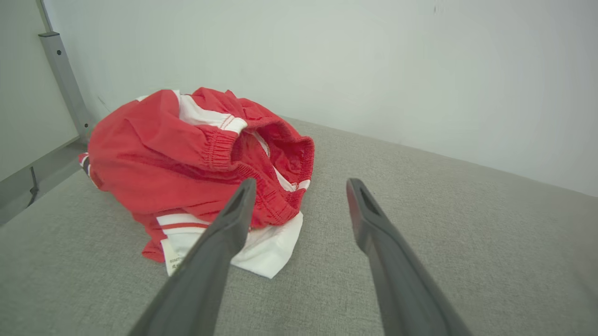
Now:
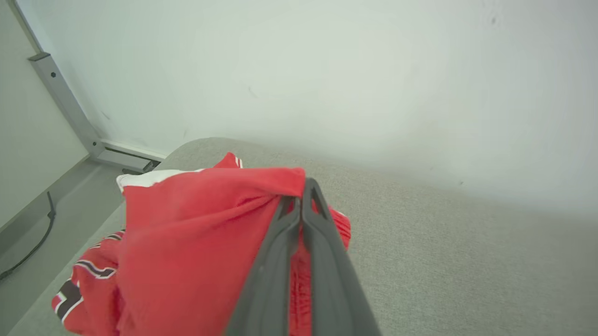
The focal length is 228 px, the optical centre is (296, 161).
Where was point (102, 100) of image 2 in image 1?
[99, 85]
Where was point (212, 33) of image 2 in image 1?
[212, 21]
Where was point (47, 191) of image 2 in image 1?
[31, 166]
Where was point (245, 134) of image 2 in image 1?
hidden
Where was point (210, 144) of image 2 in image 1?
hidden
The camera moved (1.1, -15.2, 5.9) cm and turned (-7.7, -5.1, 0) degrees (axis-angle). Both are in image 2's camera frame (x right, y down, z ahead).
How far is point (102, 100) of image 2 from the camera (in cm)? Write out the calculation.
Same point in image 1: (99, 85)
Lens distortion: too large to triangulate
Estimated depth ≈ 63.3 cm
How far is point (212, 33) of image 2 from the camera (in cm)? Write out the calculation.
Same point in image 1: (212, 21)
Lens distortion: small
Corrected for the turn = (212, 21) rotated by (7.7, 5.1, 0) degrees = (227, -20)
Shift in y = -20 − 33 = -53 px
Pixels from centre = -20 − 161 = -181 px
Depth = (focal length × move down − pixels from centre × move ahead) ÷ shift = (228 × (-15.2) − (-181) × 5.9) ÷ (-53) = (-3465.6 − (-1067.9)) ÷ (-53) = -2397.7 ÷ (-53) = 45.2 cm
